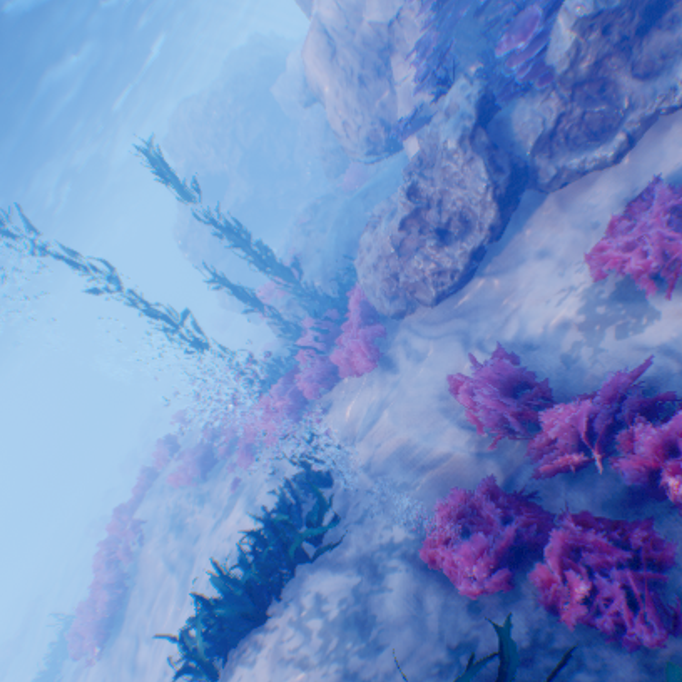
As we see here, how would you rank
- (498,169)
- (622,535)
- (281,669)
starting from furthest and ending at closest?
(498,169) → (281,669) → (622,535)

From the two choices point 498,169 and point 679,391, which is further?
point 498,169

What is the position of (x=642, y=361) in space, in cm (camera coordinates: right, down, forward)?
(334, 23, 551)

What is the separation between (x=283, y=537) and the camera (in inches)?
268

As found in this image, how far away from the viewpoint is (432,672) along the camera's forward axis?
442 cm

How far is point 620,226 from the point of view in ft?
21.7

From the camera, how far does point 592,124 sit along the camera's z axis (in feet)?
25.7

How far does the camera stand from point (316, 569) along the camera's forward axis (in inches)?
263

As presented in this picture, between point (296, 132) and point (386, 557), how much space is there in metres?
27.2

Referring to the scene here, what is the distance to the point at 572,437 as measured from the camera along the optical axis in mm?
5458

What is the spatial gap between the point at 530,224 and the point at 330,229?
10826 millimetres

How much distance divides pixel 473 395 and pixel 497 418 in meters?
0.55

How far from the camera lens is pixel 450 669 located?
434cm

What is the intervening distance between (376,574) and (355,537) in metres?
0.78

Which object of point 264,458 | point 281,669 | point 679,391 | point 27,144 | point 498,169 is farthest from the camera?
point 27,144

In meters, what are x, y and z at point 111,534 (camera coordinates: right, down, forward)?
(-7.24, 6.28, 17.79)

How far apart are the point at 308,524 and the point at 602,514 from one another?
3656 millimetres

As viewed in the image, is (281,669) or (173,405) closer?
(281,669)

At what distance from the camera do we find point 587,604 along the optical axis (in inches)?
161

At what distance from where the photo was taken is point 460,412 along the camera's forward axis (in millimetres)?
7346

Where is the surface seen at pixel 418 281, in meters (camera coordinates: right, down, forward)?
(1.45, -1.03, 9.65)

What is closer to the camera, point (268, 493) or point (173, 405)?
point (268, 493)

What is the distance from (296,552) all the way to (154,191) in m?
72.9
